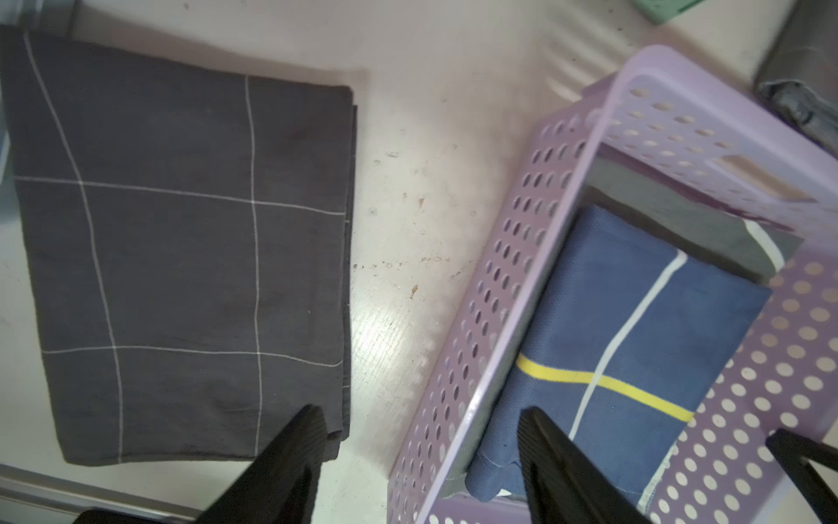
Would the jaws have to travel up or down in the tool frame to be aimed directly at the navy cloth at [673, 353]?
Down
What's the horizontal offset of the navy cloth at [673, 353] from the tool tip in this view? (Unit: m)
0.188 m right
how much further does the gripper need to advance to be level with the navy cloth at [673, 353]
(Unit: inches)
Roughly 4.0 in
